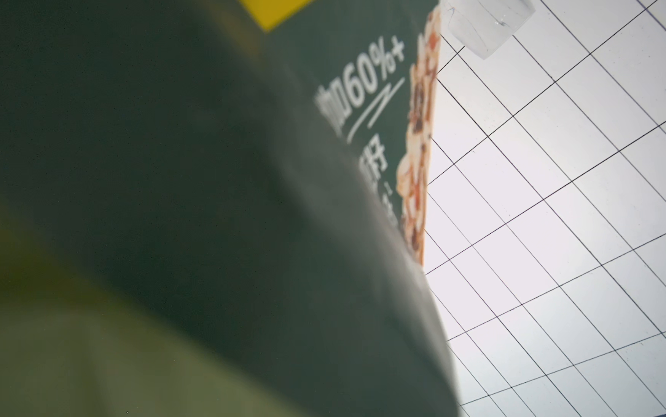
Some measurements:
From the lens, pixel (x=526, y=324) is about 26.0 inches away.
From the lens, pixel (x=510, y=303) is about 25.8 inches away.
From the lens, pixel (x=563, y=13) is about 19.6 inches away.
